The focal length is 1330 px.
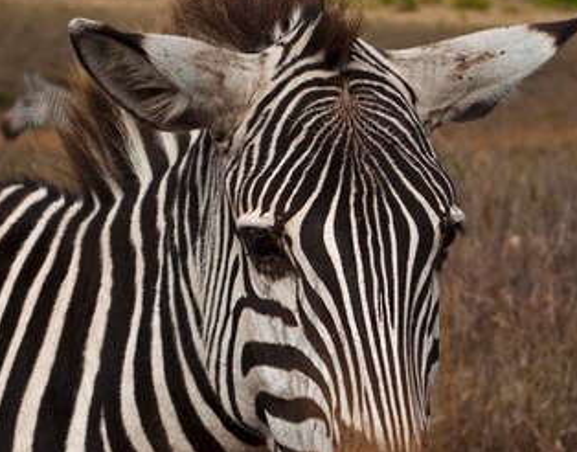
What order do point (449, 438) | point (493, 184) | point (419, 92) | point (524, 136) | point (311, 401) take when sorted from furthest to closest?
point (524, 136) > point (493, 184) > point (449, 438) > point (419, 92) > point (311, 401)

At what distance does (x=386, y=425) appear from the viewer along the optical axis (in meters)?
2.19

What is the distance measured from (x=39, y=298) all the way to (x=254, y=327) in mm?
697

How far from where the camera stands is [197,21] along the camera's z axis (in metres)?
2.85

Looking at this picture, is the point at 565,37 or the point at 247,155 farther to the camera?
the point at 565,37

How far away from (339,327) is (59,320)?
803 mm

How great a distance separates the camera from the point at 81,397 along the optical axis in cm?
270

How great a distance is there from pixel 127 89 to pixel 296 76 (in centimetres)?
32

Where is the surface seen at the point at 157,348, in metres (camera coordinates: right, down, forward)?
(-0.26, 0.25, 2.66)

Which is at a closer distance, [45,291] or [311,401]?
[311,401]

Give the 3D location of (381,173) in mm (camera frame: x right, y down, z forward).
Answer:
(161, -91, 2339)

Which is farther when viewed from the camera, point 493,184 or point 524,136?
point 524,136

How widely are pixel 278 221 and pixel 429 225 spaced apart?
0.27 meters

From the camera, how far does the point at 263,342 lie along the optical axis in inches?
91.7

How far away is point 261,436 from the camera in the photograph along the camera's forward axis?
2541 millimetres

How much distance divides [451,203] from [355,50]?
1.29 feet

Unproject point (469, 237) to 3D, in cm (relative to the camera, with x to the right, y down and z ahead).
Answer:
(97, 7, 726)

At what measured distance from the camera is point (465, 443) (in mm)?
5699

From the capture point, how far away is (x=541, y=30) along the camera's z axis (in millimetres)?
2869

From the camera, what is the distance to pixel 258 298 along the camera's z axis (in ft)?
7.69

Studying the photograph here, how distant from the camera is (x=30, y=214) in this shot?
3.10 meters

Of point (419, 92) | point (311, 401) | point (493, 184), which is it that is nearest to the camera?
point (311, 401)

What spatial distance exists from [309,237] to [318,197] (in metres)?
0.07
